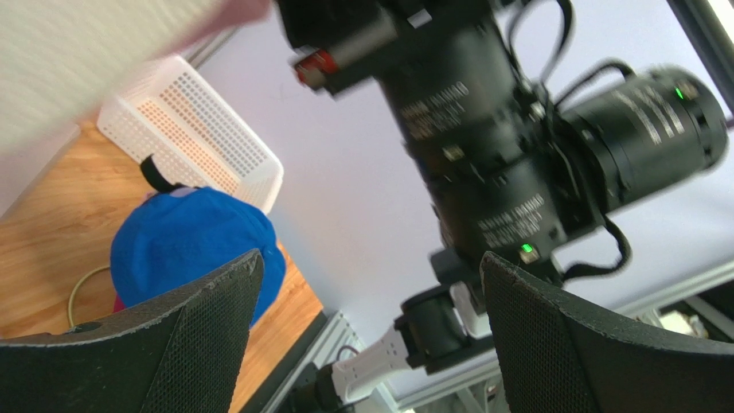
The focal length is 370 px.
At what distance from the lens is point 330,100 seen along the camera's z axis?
34.04 inches

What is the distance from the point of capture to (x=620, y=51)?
2.343 ft

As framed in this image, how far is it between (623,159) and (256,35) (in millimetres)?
910

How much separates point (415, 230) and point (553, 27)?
506 millimetres

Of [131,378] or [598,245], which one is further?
[598,245]

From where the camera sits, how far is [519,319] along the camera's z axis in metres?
0.11

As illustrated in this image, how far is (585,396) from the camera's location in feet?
0.24

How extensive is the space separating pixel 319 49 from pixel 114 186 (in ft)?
2.01

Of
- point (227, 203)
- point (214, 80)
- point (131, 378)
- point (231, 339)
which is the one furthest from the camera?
point (214, 80)

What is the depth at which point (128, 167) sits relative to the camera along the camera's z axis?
65.0 centimetres

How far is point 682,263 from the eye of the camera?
30.15 inches

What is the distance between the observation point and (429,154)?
0.16 m

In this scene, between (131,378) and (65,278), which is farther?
(65,278)

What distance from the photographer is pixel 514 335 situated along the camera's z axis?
0.11 metres

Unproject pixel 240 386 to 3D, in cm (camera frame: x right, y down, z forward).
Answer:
(-21.8, 29.3, 61.2)

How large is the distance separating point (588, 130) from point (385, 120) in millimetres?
711

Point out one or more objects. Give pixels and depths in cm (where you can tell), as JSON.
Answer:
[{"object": "blue cap", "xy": [186, 249], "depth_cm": 37.5}, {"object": "white mesh basket", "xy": [195, 129]}]

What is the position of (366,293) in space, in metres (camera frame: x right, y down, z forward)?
(-0.014, 0.211, 0.947)
